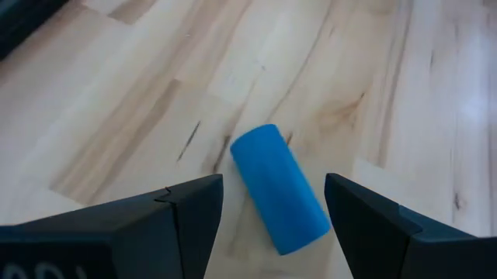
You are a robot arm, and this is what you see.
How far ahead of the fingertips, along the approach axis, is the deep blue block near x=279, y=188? Looks like 12mm.
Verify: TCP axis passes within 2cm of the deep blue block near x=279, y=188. Yes.
